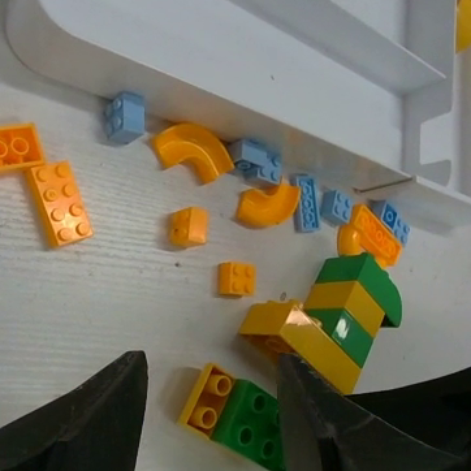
how far till the fingertips are even with the yellow lego located at (51, 182)
Options: 3.2 inches | 12.8 inches | 1.6 inches | 6.4 inches
3.2 inches
Does reaching the green brick located at (361, 268) mean moving the hand left or right?
Options: right | left
right
what's the side-to-side gap from the fingers to the white tray located at (370, 104)
Options: right by 3.7 inches | left by 3.7 inches
right by 3.7 inches
How far must the jaws travel forward to reach the level of the green lego located at (346, 332)?
Options: 6.3 inches | 0.8 inches | 1.5 inches | 3.1 inches
3.1 inches
Are you pointing at the yellow lego located at (51, 182) closely enough that the miss is under 1 inch?
Options: No | Yes
No
From the fingertips, how far forward (along the gripper axis) is the white tray located at (370, 104)?
Options: 4.1 inches | 9.1 inches
9.1 inches
